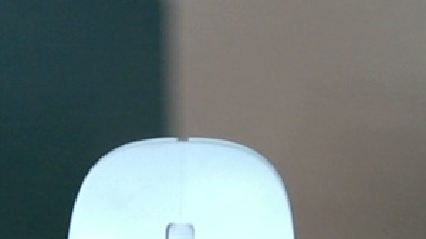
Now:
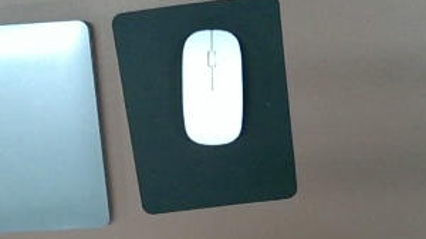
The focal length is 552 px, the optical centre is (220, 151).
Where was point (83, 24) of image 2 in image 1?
out of view
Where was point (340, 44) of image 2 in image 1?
[255, 76]
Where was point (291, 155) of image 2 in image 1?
hidden
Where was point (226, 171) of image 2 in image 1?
hidden
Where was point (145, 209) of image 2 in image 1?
out of view
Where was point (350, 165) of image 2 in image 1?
out of view
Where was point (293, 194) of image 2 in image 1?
out of view
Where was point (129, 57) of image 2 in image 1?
out of view
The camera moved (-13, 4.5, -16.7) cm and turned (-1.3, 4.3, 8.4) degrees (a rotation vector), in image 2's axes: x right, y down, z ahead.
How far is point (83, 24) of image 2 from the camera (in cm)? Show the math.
Match in image 1: out of view, so can't triangulate
Depth by eye ≈ 53.0 cm
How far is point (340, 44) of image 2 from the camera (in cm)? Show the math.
Match in image 1: (255, 76)
Lens distortion: small
With the camera's turn undone = (255, 76) rotated by (1.3, -4.3, -8.4) degrees = (201, 62)
Shift in x = 201 - 340 = -139 px
Pixels from centre = 201 - 220 = -19 px
Depth = (focal length * move right - pixels from centre * move ahead) / shift = (552 * (-13) - (-19) * (-16.7)) / (-139) = (-7176 - 317.3) / (-139) = -7493.3 / (-139) = 53.9 cm
